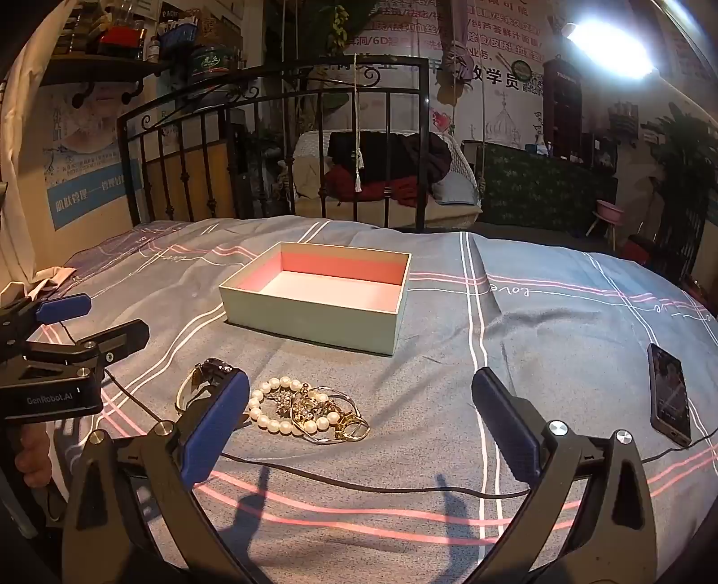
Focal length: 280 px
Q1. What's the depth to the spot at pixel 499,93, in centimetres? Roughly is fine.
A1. ~196 centimetres.

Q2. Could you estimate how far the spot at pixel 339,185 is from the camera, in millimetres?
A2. ~1437 millimetres.

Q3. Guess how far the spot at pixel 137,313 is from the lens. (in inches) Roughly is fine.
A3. ~12 inches.

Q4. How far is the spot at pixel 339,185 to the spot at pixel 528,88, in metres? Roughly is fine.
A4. ~2.45 metres.

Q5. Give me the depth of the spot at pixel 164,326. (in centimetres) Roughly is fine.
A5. ~28 centimetres.

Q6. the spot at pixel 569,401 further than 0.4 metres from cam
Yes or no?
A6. No.

